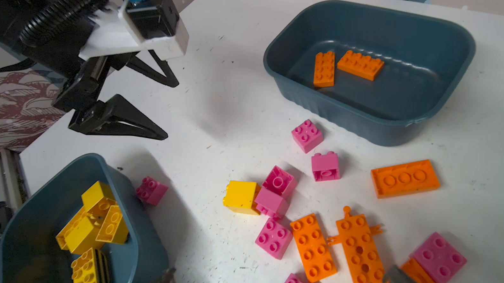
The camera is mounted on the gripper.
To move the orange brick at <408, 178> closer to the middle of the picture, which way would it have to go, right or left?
left

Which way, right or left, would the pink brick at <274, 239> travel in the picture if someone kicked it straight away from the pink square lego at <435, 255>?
left

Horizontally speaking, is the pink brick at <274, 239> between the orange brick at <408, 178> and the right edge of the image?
no

